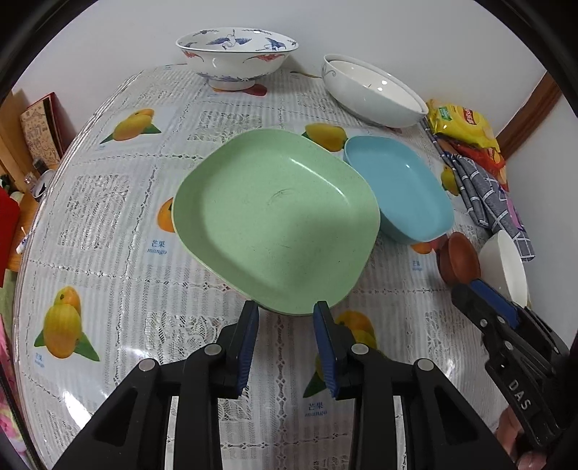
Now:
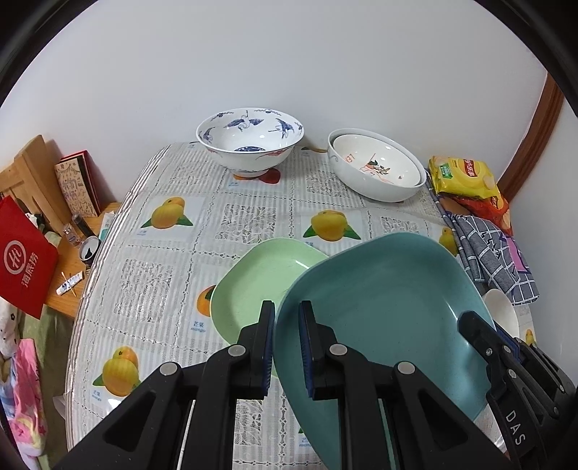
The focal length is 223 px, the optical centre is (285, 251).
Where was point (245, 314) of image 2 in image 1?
[221, 221]
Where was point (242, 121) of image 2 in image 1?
[227, 40]
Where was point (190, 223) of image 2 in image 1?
[159, 131]
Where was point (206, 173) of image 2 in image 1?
[181, 87]
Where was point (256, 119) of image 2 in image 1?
[243, 38]
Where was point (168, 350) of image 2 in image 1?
[117, 283]
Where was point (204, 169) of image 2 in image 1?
[180, 84]
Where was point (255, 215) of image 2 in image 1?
[238, 120]
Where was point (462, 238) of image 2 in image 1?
[464, 177]
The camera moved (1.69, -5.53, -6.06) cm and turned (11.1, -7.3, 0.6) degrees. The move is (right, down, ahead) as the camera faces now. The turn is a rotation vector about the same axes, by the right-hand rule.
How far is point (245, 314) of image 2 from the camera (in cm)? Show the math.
Match in image 1: (221, 221)
Lens distortion: small
Corrected for the turn = (221, 221) rotated by (-11.1, 7.3, -0.6) degrees = (251, 265)
Parallax in y = 265 - 314 = -49 px
Pixels from centre = 265 - 251 = 14 px
Depth = (focal length * move down - pixels from centre * move ahead) / parallax = (223 * (-5.53) - 14 * (-6.06)) / (-49) = (-1233.19 - (-84.84)) / (-49) = -1148.35 / (-49) = 23.4 cm
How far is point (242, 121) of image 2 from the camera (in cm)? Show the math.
Match in image 1: (227, 40)
Lens distortion: too large to triangulate
Depth: about 38.3 cm
